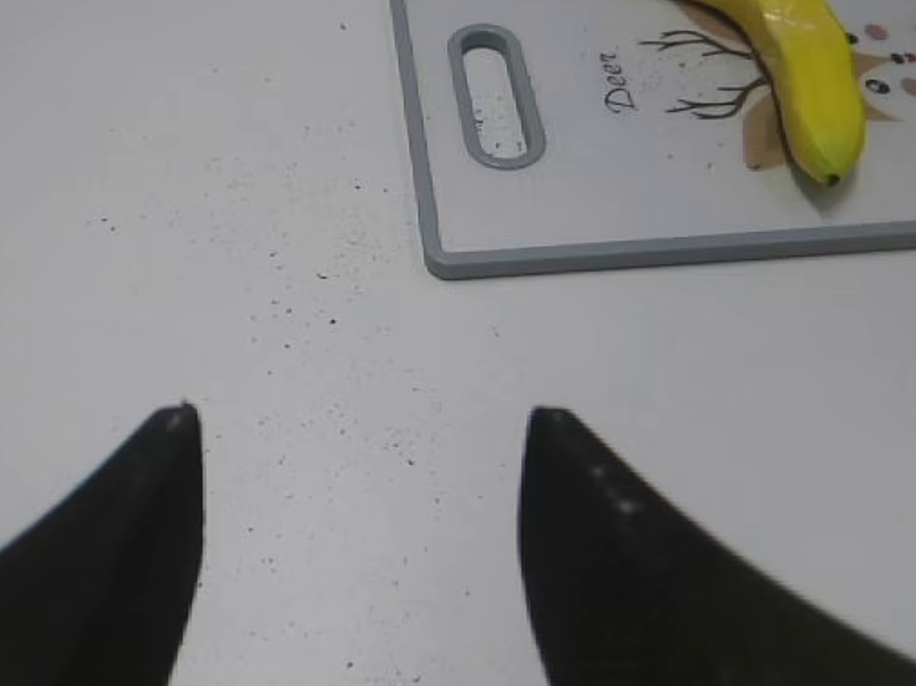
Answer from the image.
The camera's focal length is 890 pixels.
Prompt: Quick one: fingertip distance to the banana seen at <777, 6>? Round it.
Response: 16 inches.

